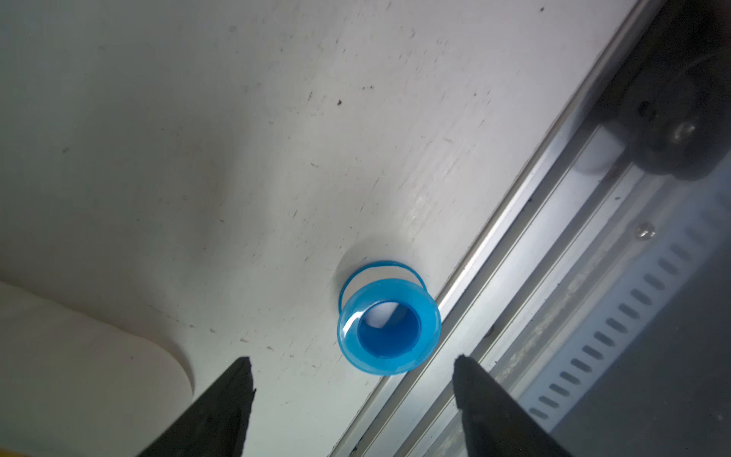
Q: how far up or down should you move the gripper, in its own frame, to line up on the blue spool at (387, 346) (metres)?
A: Move 0.030 m down.
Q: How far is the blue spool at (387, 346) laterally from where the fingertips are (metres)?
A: Approximately 0.013 m to the right.
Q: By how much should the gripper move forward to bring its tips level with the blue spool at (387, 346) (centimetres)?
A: Approximately 3.4 cm.
